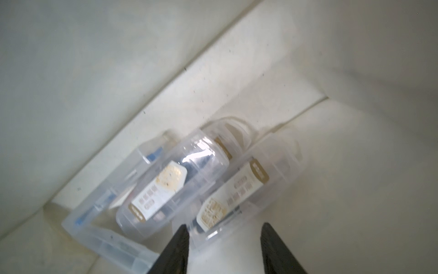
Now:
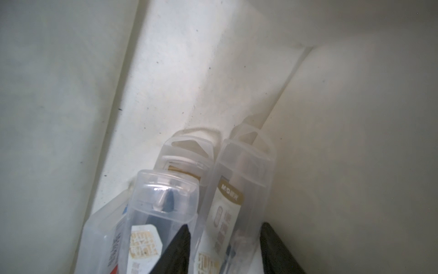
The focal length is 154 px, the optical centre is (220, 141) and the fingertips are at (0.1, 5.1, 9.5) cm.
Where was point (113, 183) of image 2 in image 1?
[146, 122]
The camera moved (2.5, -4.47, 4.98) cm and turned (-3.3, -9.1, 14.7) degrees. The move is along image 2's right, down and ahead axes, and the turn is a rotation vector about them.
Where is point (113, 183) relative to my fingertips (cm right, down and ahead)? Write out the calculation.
In image 1: (146, 122)
Lens distortion: small, but non-square pixels can throw off triangulation
Estimated depth ≈ 13.0 cm
Right of the camera ≈ -9.1 cm
Down from the camera ≈ 3.4 cm
From the fingertips = (right, down, depth) − fingertips = (-9.1, 3.4, 13.0) − (0.1, 5.1, 9.5) = (-9.2, -1.7, 3.5) cm
If I closed now, would that point be between the fingertips? no
